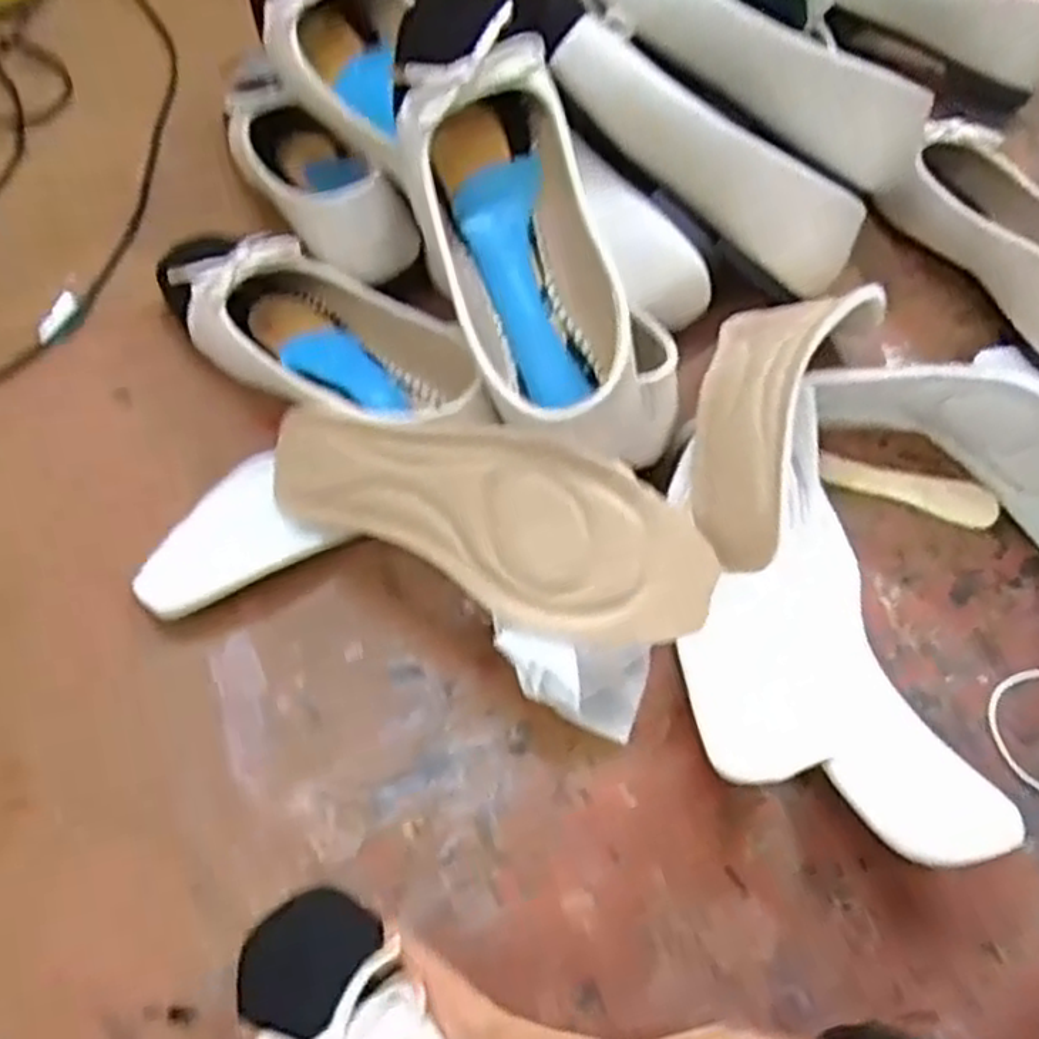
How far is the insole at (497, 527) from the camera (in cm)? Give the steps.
Edge pixels: (274, 448), (712, 592)
Real size ~ 21.7 cm
Size in the image = sqrt((712 - 274)**2 + (592 - 448)**2) = 461 px
Focal length ~ 950 px
Depth = focal length * real size / size in the image = 950 * 21.7 / 461 = 44.7 cm
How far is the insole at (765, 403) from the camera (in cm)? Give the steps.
Edge pixels: (865, 285), (734, 573)
Real size ~ 15.7 cm
Size in the image = sqrt((865 - 734)**2 + (573 - 285)**2) = 316 px
Depth = focal length * real size / size in the image = 950 * 15.7 / 316 = 47.2 cm
